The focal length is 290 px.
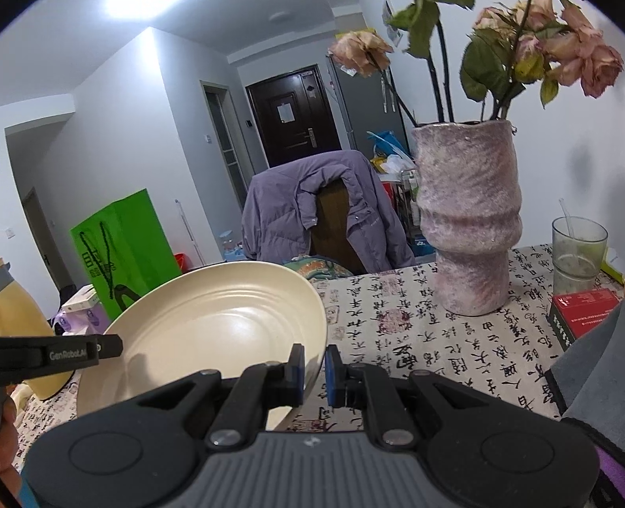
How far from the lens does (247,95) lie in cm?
436.6

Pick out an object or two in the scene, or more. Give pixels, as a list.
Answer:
- glass (577, 250)
- red box (585, 313)

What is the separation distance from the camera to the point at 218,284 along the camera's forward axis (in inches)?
9.33

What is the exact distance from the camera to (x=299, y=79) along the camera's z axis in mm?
4158

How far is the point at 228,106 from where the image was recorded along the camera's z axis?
377.3 cm

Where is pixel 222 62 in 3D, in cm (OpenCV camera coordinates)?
(-135.3, -297.8, 365.9)

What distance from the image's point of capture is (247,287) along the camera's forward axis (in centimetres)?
22.8

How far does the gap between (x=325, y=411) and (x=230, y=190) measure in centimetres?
344.6

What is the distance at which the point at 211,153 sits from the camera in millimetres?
3095

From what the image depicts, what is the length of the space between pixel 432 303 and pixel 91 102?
12.544 ft

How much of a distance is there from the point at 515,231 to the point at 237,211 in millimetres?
3466

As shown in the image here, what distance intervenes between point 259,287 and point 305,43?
498.1 cm

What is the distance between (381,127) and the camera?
2676mm

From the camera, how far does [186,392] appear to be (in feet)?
0.242

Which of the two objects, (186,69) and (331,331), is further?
(186,69)

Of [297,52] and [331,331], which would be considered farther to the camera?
[297,52]

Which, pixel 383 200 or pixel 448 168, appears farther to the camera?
pixel 383 200

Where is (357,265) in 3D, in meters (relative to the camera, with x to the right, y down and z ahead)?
(0.163, 0.042, 1.063)
